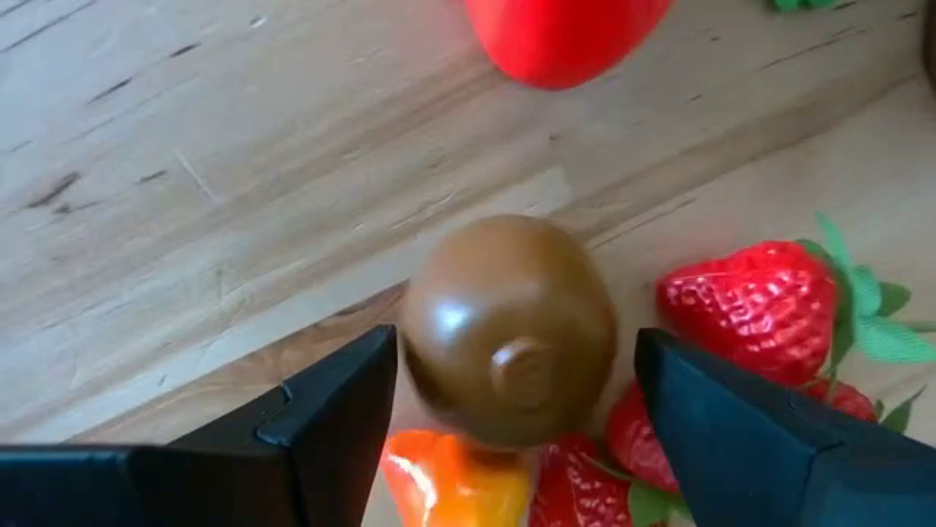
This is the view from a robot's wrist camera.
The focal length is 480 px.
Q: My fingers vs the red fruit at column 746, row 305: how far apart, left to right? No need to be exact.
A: Approximately 0.05 meters right.
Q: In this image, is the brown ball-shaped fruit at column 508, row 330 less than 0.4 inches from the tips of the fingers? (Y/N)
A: N
